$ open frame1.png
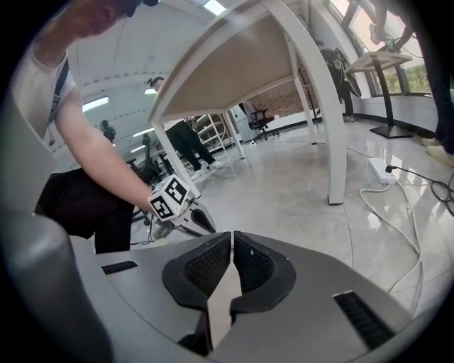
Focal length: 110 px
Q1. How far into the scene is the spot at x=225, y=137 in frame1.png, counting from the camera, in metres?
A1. Around 3.64 m

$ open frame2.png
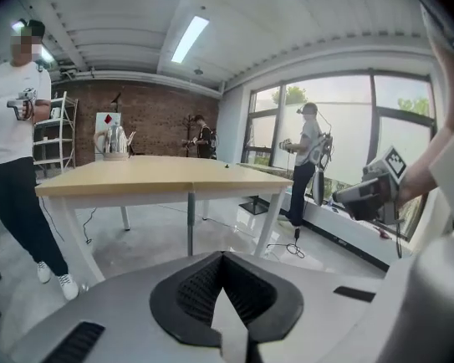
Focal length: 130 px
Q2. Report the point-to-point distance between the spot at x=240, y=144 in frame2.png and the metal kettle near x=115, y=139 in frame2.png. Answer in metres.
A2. Around 2.68 m

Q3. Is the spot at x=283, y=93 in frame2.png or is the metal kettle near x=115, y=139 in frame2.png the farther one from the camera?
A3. The spot at x=283, y=93 in frame2.png

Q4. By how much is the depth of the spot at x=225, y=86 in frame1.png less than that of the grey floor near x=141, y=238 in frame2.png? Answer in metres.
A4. 0.30 m

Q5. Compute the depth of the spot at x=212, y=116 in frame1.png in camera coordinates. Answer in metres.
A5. Around 3.22 m

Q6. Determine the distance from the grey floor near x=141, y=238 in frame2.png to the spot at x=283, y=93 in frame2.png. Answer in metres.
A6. Around 3.05 m

